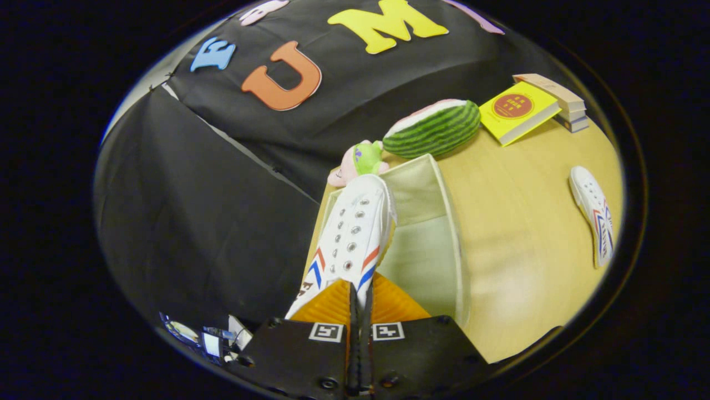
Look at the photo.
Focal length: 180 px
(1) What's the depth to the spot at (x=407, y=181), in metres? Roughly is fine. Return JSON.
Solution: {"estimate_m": 0.27}
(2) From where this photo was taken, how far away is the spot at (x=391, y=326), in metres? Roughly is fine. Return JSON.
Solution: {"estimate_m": 0.06}
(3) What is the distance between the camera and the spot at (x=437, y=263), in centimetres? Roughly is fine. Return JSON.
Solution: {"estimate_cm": 28}
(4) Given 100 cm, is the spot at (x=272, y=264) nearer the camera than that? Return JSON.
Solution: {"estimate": true}
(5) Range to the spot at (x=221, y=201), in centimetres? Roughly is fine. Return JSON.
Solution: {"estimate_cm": 57}
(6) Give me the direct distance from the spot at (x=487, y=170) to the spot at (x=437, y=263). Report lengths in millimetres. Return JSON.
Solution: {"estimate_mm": 270}
